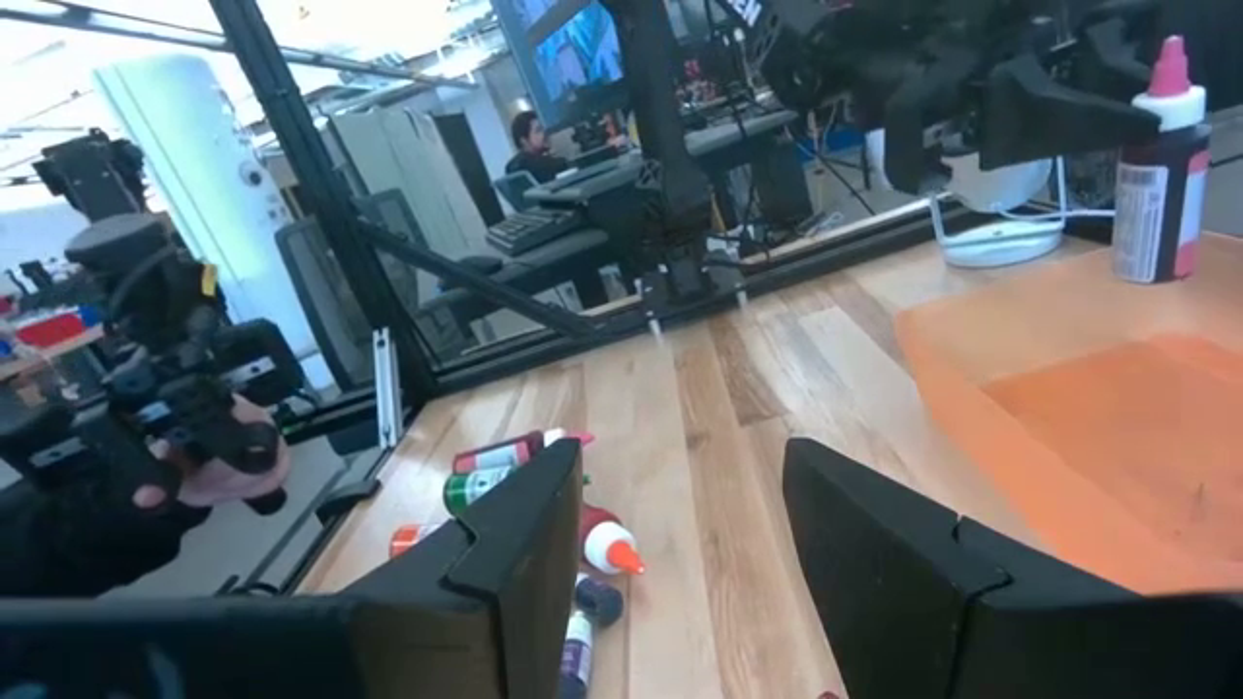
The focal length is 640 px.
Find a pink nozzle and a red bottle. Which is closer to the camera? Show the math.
Pink nozzle: at (1172, 80), depth ≈ 30.2 cm
Red bottle: at (606, 540), depth ≈ 36.4 cm
Compare the depths: 30.2 < 36.4
Answer: pink nozzle
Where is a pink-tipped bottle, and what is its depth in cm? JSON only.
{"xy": [1162, 166], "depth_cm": 30.9}
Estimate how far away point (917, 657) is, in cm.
6.7
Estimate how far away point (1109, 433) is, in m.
0.344
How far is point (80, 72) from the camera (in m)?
3.457
